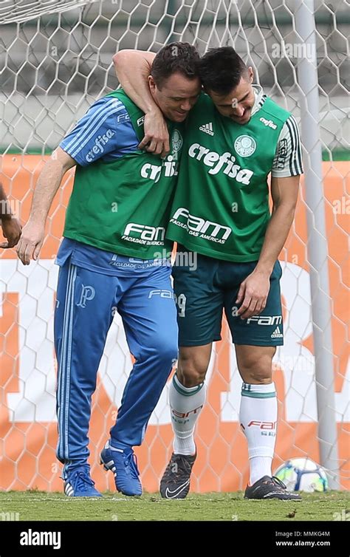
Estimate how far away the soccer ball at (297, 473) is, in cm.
723.0
